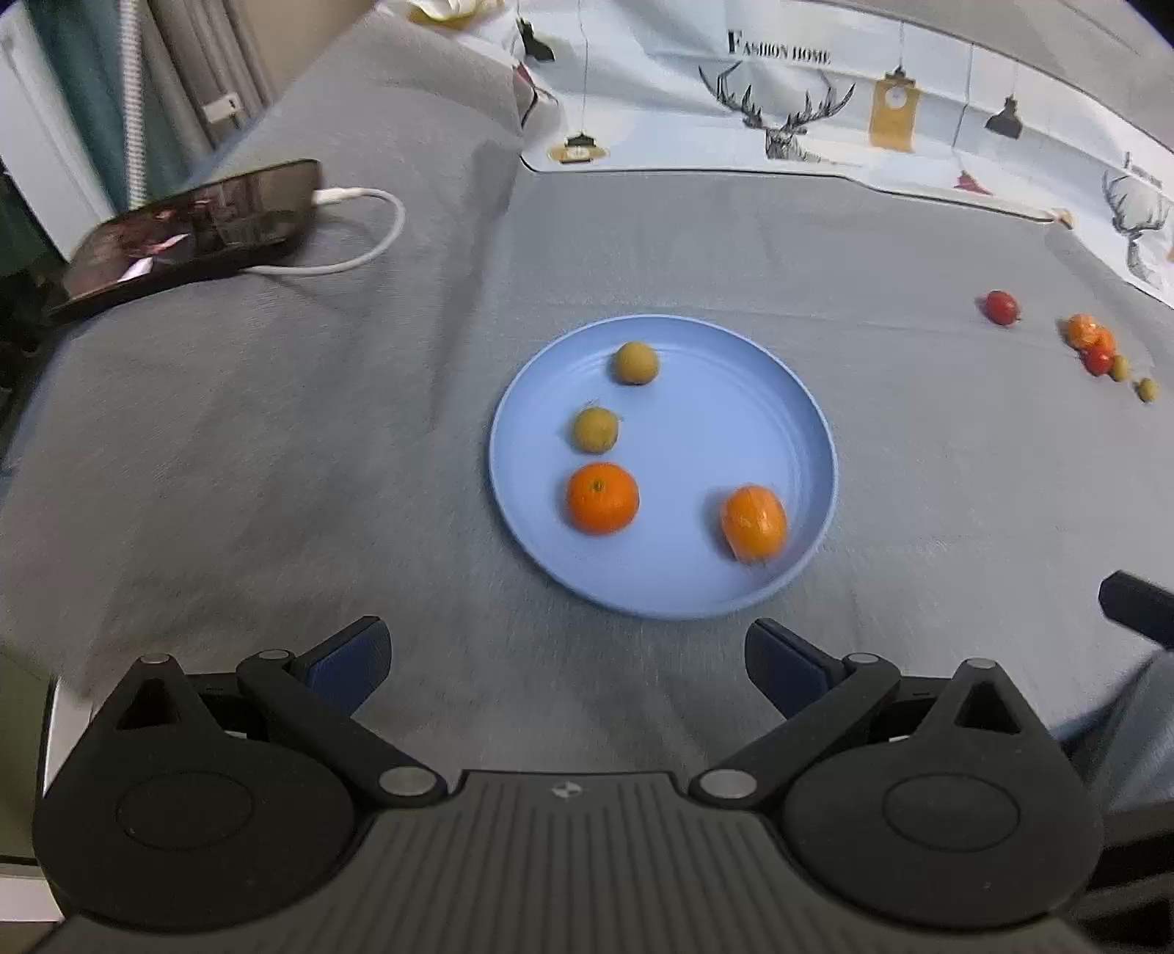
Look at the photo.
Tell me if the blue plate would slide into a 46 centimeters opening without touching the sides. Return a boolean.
true

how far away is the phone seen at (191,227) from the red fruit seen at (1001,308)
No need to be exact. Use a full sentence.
The distance separating the red fruit and the phone is roughly 61 centimeters.

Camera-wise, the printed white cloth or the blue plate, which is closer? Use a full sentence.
Between the printed white cloth and the blue plate, the one closer to the camera is the blue plate.

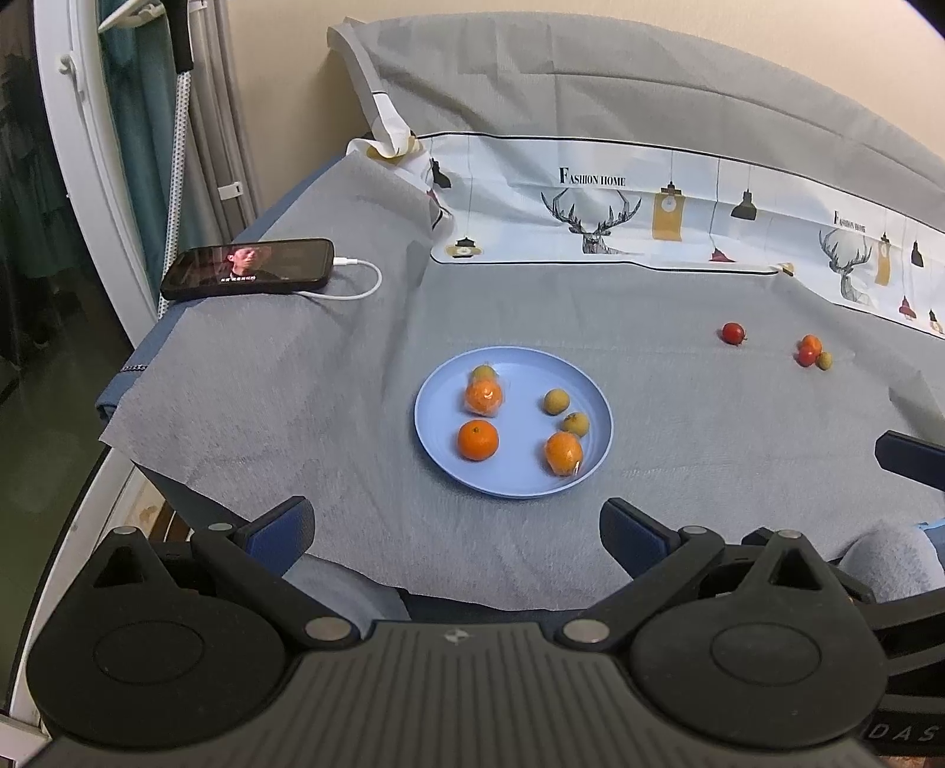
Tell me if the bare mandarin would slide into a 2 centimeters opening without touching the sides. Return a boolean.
false

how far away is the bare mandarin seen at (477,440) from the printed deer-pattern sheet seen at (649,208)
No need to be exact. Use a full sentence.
The distance separating the printed deer-pattern sheet and the bare mandarin is roughly 61 centimeters.

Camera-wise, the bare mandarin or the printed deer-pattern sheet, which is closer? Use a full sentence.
Between the bare mandarin and the printed deer-pattern sheet, the one closer to the camera is the bare mandarin.

